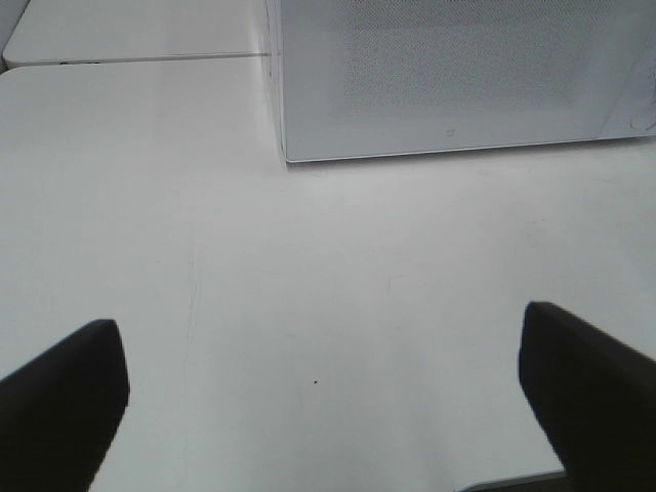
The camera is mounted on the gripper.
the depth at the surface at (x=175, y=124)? 60 centimetres
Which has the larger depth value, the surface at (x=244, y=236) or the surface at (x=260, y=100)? the surface at (x=260, y=100)
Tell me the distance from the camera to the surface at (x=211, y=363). 40 centimetres
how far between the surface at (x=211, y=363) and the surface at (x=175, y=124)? 32 centimetres
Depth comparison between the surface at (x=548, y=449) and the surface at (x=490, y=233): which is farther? the surface at (x=490, y=233)
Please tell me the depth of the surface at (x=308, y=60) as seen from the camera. 44 centimetres
